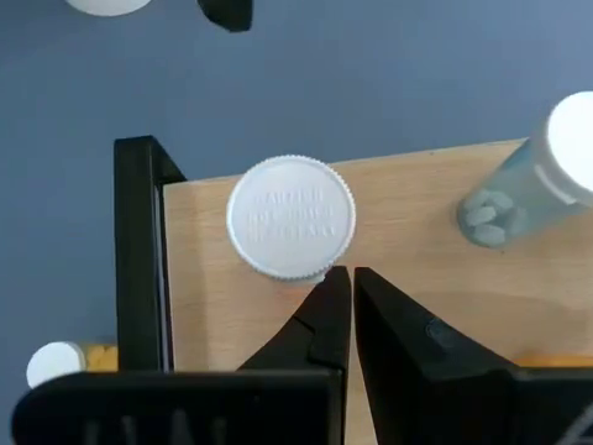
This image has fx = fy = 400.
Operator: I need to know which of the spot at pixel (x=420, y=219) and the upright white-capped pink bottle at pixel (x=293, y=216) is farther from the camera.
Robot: Measured from the camera, the farther of the spot at pixel (x=420, y=219) and the upright white-capped pink bottle at pixel (x=293, y=216) is the spot at pixel (x=420, y=219).
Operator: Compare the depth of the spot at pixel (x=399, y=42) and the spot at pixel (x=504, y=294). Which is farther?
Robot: Out of the spot at pixel (x=399, y=42) and the spot at pixel (x=504, y=294), the one further from the camera is the spot at pixel (x=399, y=42).
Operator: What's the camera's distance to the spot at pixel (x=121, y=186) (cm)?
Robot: The camera's distance to the spot at pixel (x=121, y=186) comes out to 11.9 centimeters.
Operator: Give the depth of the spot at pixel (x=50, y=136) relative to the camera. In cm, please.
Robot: Relative to the camera, the spot at pixel (x=50, y=136) sits at a depth of 31.7 centimeters.
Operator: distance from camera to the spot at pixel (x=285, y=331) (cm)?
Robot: Relative to the camera, the spot at pixel (x=285, y=331) sits at a depth of 7.0 centimeters.
